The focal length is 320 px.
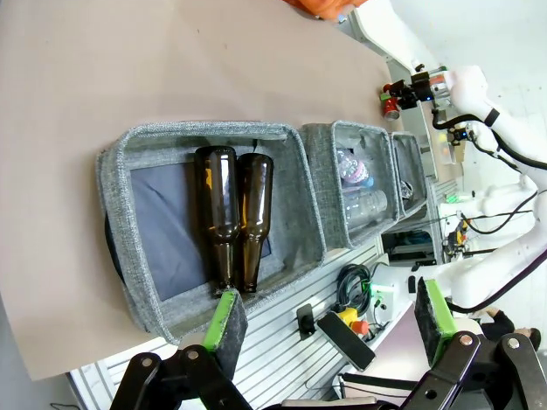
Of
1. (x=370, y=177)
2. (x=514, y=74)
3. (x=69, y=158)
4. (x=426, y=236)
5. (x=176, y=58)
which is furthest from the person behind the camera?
(x=514, y=74)

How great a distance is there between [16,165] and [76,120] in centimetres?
9.1

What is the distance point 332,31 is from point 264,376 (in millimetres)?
919

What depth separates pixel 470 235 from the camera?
255.0 cm

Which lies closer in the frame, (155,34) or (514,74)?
(155,34)

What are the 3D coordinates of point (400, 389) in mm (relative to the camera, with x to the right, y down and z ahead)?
(287, 417, 594)

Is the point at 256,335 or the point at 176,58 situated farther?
the point at 256,335

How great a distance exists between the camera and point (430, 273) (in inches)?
36.38

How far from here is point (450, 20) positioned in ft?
8.285

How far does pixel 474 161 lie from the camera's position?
3009 mm

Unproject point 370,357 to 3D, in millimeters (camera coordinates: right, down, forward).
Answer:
(231, 360, 670)

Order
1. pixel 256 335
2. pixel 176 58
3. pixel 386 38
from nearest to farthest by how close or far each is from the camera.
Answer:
1. pixel 176 58
2. pixel 256 335
3. pixel 386 38

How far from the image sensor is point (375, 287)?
0.995 meters

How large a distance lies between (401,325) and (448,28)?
3.145 m

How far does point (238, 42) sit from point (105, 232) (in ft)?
1.324

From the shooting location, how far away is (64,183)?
0.969 ft

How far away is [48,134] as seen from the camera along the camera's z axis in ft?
0.935

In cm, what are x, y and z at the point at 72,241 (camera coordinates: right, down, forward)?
(-21.8, 3.9, 29.5)

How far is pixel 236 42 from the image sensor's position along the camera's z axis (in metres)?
0.518

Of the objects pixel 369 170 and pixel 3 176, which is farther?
pixel 369 170

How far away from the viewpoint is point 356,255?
100.3 centimetres

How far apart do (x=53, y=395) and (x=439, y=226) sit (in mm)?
2244

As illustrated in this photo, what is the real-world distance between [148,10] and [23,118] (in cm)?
24.9
